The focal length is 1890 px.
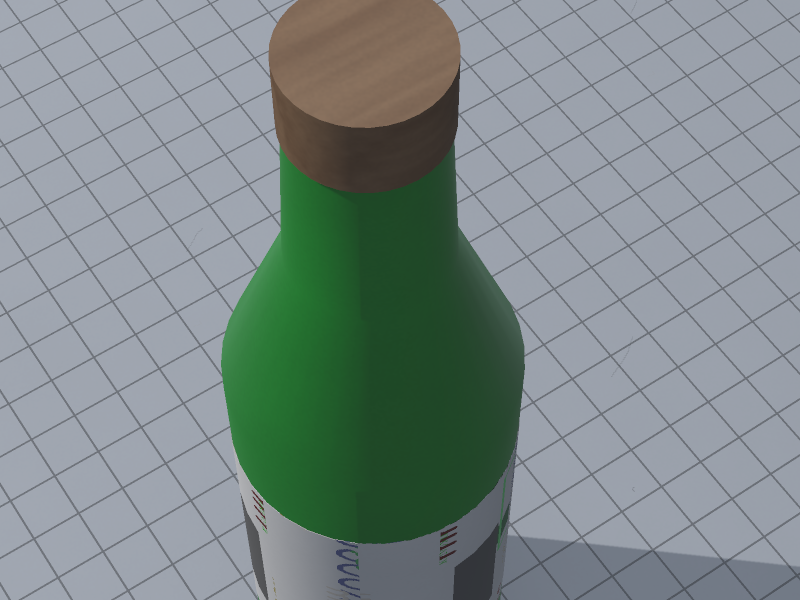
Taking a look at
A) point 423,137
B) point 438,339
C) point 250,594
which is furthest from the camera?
point 250,594

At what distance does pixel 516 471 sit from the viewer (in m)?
0.514

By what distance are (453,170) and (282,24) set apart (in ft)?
0.130

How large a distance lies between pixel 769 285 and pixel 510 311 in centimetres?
19.4

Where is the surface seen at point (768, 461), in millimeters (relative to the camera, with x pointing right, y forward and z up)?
(100, 516, -44)

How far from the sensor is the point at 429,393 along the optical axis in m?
0.346

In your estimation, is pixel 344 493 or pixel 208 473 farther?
pixel 208 473

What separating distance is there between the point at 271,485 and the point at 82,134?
23.2cm

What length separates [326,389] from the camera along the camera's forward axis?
0.344 metres

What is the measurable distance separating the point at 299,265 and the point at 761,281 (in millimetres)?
250

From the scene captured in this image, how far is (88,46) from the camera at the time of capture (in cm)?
59.4

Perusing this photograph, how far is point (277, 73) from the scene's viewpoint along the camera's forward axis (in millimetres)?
293

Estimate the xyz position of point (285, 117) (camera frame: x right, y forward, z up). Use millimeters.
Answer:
(-18, 295, 28)

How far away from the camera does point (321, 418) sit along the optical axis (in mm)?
348

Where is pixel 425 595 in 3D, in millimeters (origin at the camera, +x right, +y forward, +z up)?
(5, 403, -63)

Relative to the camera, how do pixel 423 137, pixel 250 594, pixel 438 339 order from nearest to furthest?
pixel 423 137
pixel 438 339
pixel 250 594

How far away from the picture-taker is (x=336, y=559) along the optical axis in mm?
386

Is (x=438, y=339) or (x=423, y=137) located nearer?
(x=423, y=137)

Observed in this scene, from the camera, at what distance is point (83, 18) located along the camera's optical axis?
1.970 feet

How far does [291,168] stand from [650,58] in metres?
0.304

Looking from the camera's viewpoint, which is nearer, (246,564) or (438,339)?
(438,339)

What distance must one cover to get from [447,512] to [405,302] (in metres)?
0.061

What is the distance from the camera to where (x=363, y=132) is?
28.8cm
